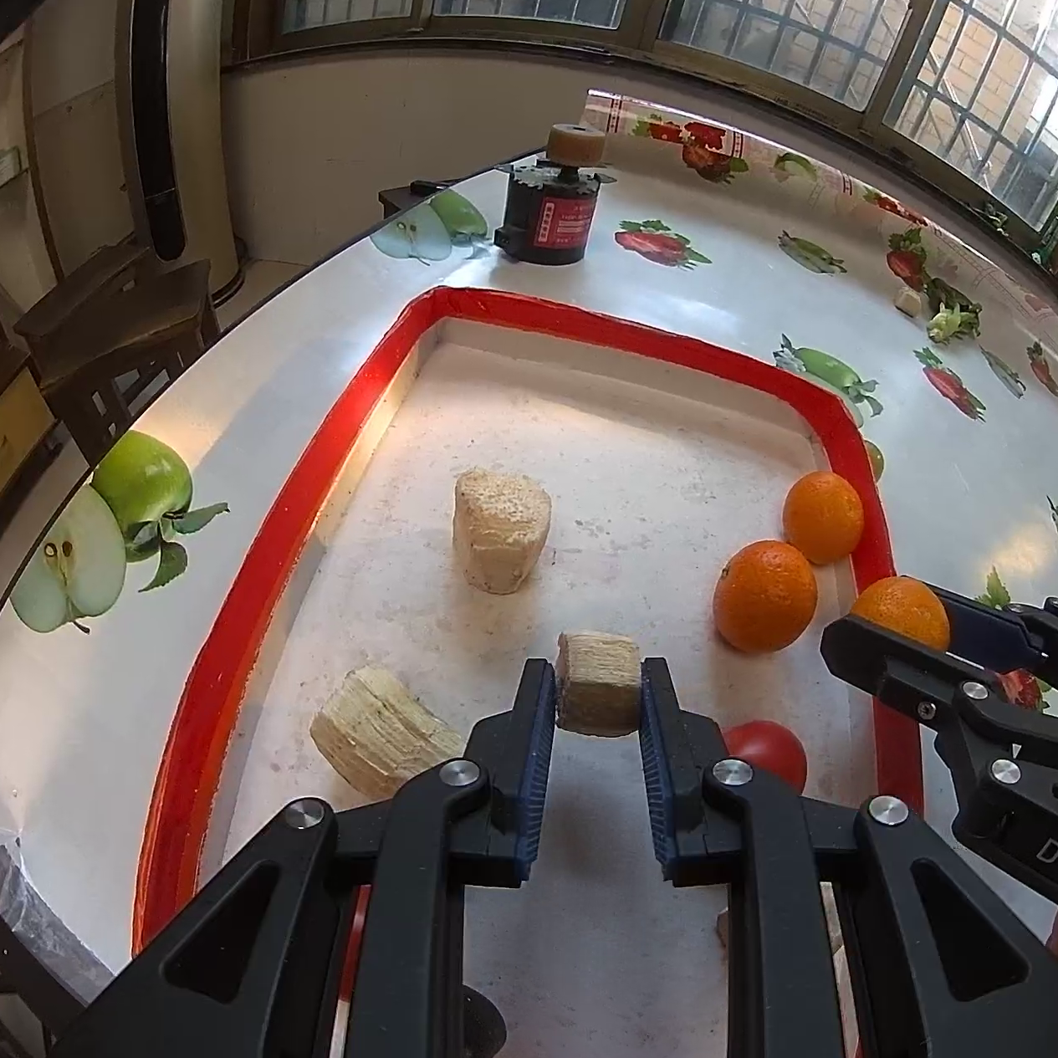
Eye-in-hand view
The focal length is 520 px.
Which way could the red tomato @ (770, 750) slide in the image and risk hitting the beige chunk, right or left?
Left
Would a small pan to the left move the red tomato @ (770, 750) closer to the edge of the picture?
Yes
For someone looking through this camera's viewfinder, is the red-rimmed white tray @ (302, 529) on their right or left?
Left
